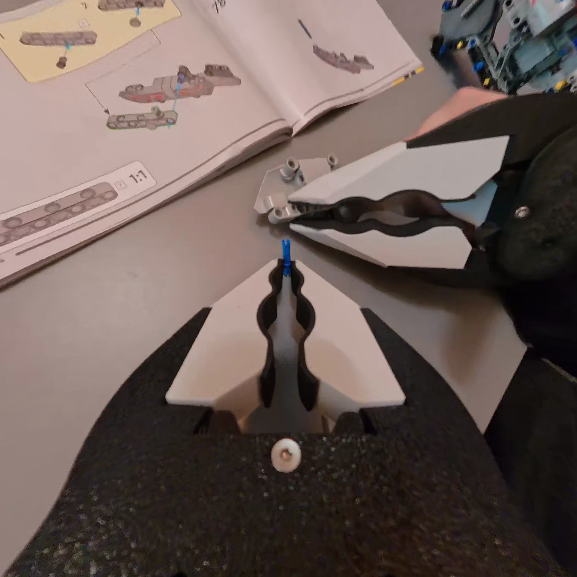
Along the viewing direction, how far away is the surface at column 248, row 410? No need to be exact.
3 inches

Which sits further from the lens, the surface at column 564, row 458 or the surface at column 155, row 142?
the surface at column 564, row 458

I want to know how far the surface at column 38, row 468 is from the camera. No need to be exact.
4 inches

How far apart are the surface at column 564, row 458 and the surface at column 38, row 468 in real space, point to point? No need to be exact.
12 inches

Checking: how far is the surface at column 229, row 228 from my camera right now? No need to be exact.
6 inches

